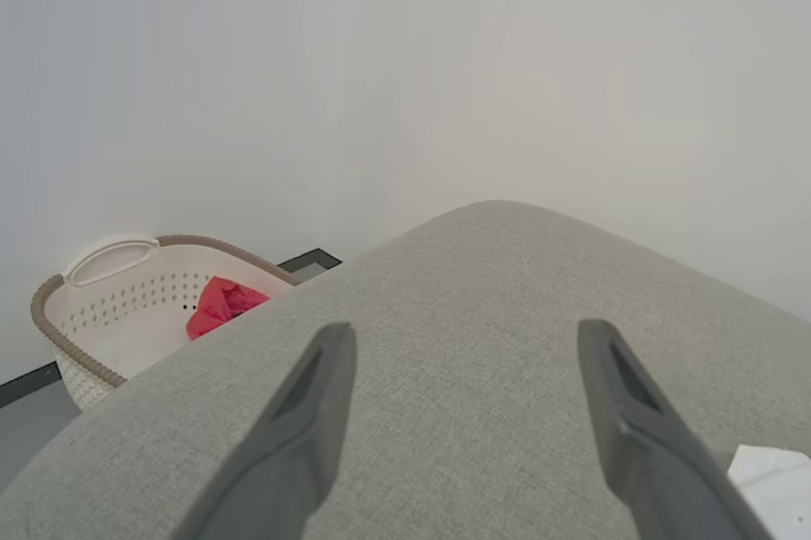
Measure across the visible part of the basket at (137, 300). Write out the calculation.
Physical size ~ 24.7 cm
Edge pixels: (54, 349), (231, 245)
Size in the image = sqrt((231 - 54)**2 + (349 - 245)**2) = 205 px
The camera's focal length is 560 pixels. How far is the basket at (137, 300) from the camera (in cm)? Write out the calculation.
Distance from the camera = focal length * physical size / size in the image = 560 * 24.7 / 205 = 67.5 cm
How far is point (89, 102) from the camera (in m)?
0.55
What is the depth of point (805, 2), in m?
0.53
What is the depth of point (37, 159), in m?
0.53
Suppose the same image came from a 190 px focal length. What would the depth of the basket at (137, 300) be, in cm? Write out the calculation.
Distance from the camera = focal length * physical size / size in the image = 190 * 24.7 / 205 = 22.9 cm
